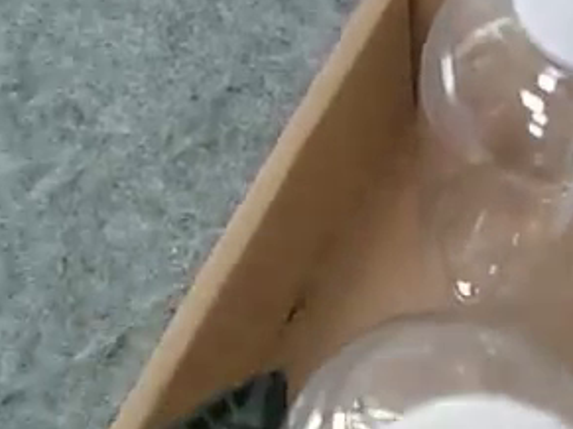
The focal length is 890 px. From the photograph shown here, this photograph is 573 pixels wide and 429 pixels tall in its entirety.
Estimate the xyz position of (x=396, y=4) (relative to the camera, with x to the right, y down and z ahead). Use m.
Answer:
(0.025, -0.047, 0.200)

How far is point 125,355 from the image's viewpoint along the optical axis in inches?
8.54

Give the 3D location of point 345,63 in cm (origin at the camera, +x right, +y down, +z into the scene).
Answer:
(1.3, -3.2, 19.0)

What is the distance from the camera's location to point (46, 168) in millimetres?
237

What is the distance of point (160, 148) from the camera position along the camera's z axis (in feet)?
0.772

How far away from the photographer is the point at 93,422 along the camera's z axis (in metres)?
0.213

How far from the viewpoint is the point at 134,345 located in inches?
8.56

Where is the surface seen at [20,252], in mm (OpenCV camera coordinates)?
(-66, 10, 229)

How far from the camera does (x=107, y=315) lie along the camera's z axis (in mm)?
220

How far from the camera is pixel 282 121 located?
0.766 ft

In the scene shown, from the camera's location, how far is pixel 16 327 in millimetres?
222

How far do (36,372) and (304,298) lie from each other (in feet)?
0.217

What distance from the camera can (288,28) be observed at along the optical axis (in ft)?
0.801
